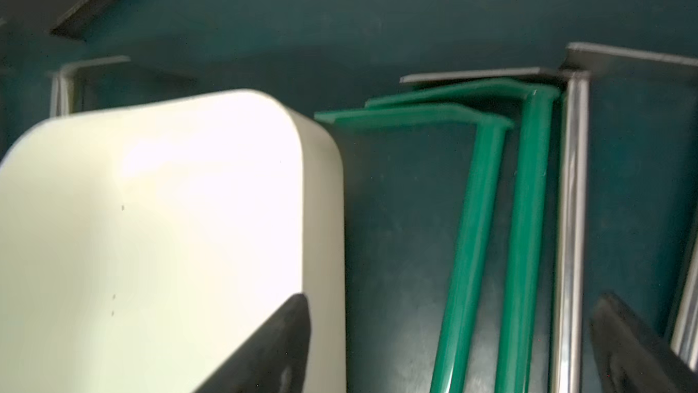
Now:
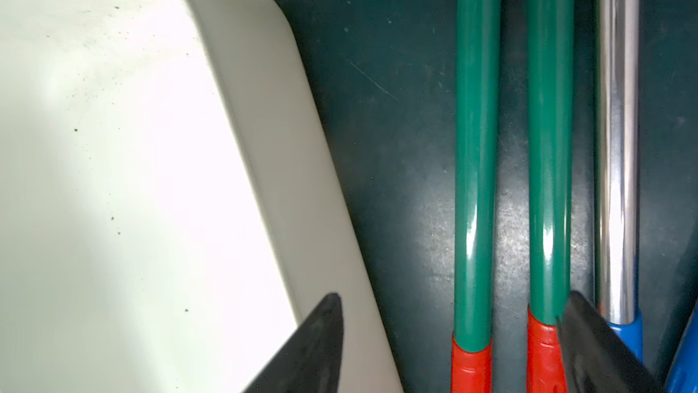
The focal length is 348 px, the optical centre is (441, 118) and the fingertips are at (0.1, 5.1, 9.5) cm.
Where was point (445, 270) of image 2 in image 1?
out of view
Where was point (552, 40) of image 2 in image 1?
[528, 217]
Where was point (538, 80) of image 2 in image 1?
[516, 244]
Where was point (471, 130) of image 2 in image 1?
[463, 271]
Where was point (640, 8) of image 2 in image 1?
[586, 208]
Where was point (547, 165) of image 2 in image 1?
[516, 311]
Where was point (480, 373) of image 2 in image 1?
out of view
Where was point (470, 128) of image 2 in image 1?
[462, 270]
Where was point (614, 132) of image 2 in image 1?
[566, 294]
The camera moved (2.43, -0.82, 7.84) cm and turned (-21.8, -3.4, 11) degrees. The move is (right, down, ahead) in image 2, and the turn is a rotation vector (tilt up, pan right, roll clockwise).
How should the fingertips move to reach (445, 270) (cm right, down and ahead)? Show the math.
Same point in image 1: out of view, so can't triangulate
Depth by eye ≈ 22.7 cm
Right of the camera ≈ 0.3 cm
Down from the camera ≈ 9.3 cm
Offset = (right, down, depth) - fingertips = (0.3, 9.3, 22.7) - (0.1, 5.1, 9.5) = (0.2, 4.2, 13.2) cm
Between the fingers? no
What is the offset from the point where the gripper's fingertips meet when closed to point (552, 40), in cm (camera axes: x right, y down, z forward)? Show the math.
Same point in image 1: (528, 217)
Lens distortion: small, but non-square pixels can throw off triangulation
Depth by eye ≈ 16.6 cm
Right of the camera ≈ 5.3 cm
Down from the camera ≈ -3.5 cm
Offset = (right, down, depth) - fingertips = (5.3, -3.5, 16.6) - (0.1, 5.1, 9.5) = (5.2, -8.6, 7.1) cm
Between the fingers? no
